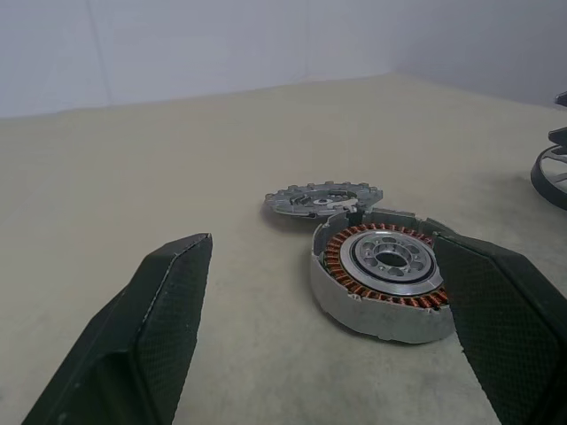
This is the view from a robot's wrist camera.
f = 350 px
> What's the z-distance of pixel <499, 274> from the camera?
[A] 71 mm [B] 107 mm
[A]
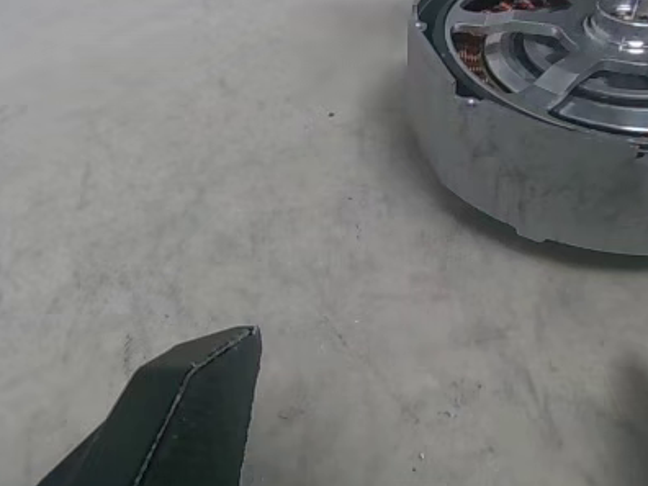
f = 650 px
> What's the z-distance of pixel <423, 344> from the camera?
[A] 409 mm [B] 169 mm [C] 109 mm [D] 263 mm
[C]
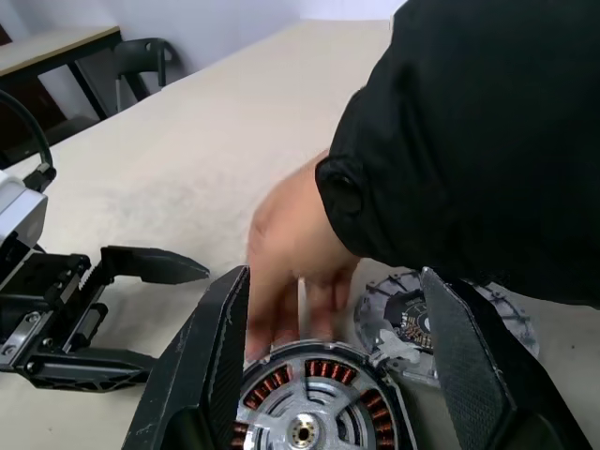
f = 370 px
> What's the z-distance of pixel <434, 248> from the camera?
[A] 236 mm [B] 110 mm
[B]
